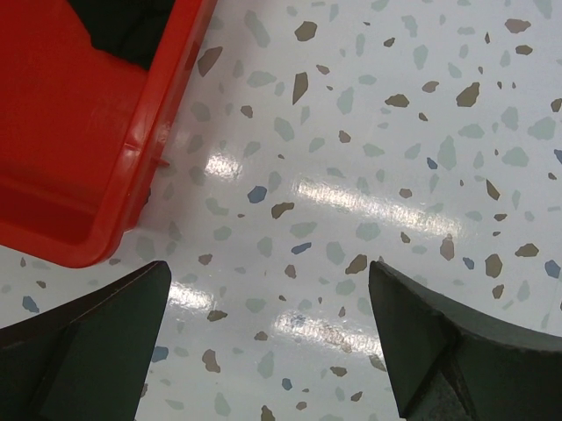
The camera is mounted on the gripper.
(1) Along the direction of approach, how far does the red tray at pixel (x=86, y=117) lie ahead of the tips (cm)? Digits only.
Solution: 14.7
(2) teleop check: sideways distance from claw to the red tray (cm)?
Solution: 14.3 left
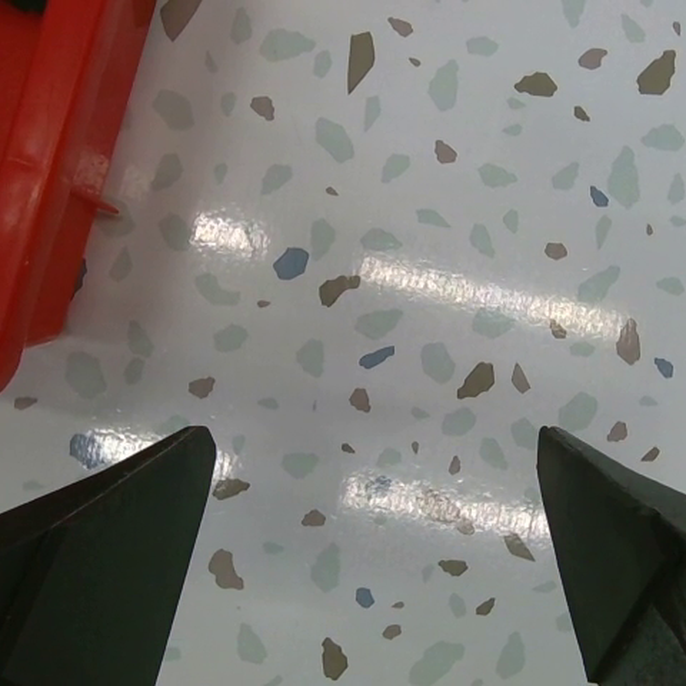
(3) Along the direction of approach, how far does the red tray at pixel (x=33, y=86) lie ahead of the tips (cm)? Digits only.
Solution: 7.1
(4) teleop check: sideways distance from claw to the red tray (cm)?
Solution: 9.1 left
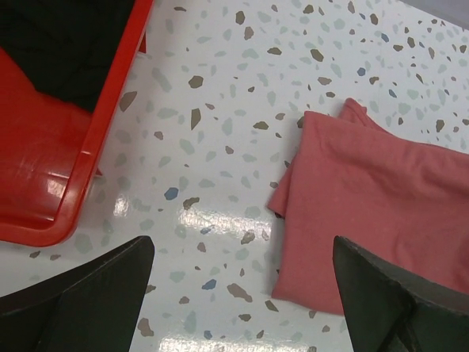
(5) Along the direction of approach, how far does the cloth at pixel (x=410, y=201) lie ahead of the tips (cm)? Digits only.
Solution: 15.4
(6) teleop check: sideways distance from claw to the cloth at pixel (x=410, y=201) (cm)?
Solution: 19.0 right
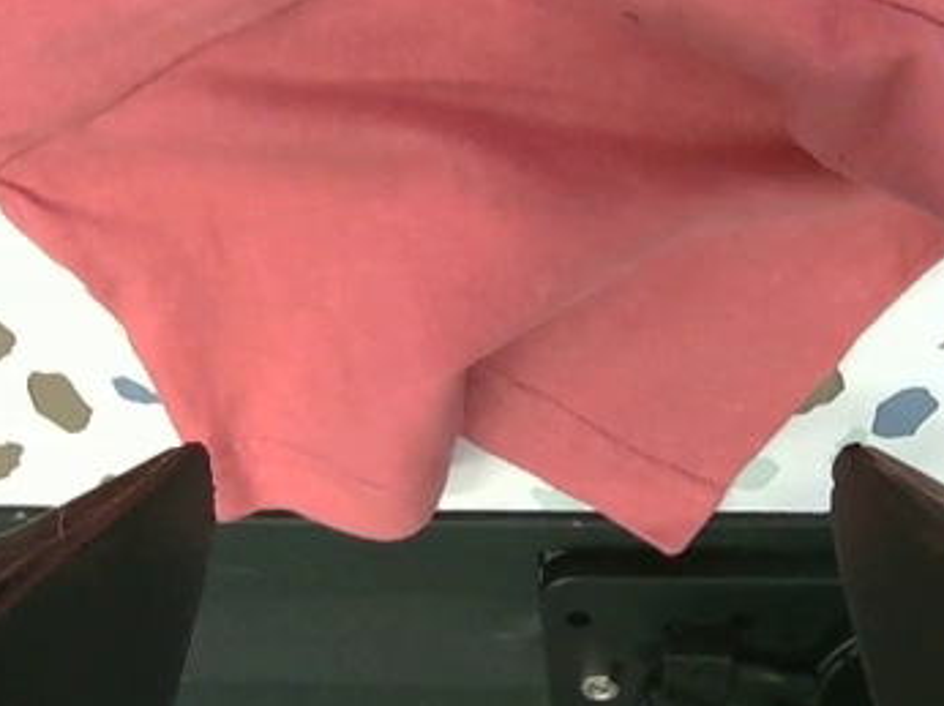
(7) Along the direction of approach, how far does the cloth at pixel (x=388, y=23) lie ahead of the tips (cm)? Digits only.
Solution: 8.9
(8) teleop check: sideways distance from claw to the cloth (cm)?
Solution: 2.4 left
